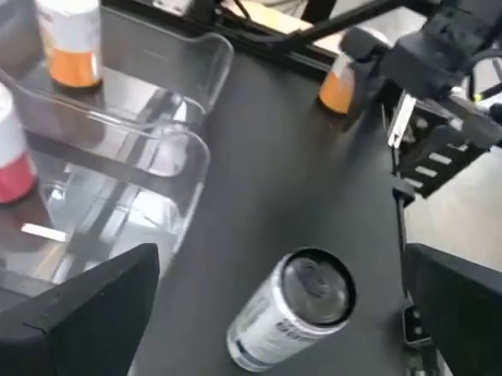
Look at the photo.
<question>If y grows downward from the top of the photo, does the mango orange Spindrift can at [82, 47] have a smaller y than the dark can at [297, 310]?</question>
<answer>Yes</answer>
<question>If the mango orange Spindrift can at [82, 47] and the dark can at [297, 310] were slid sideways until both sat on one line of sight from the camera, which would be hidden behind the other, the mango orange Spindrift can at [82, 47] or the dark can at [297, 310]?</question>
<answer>The mango orange Spindrift can</answer>
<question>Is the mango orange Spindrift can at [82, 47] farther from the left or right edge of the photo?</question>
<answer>Right</answer>
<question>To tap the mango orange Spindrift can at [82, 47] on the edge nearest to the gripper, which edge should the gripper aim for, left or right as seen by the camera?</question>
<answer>Right</answer>
